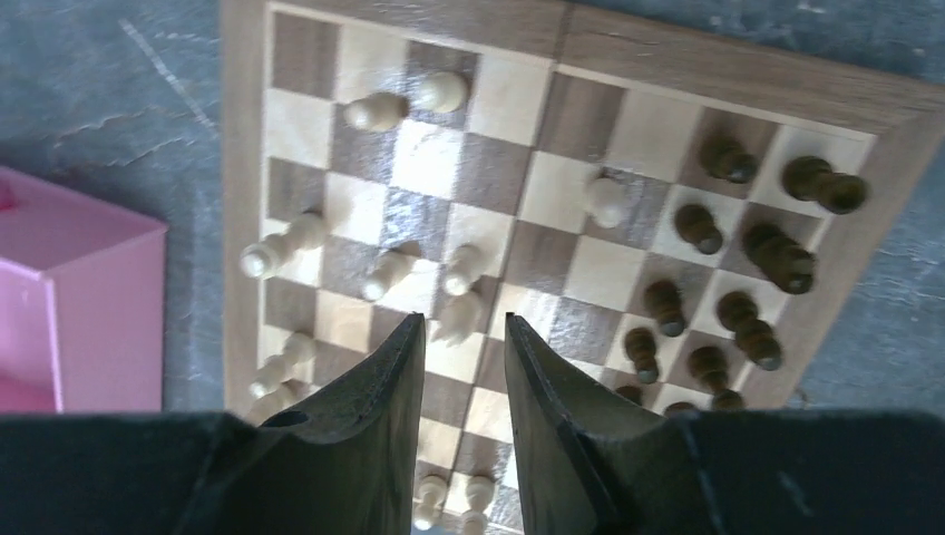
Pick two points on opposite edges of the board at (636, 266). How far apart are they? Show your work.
Actual size ≈ 29.5 cm
Edge pixels: (225, 266), (865, 266)
Size in pixels = 865 − 225 = 640 px
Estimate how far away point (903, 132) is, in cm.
17.4
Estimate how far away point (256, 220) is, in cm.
23.7
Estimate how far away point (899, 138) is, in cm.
17.5
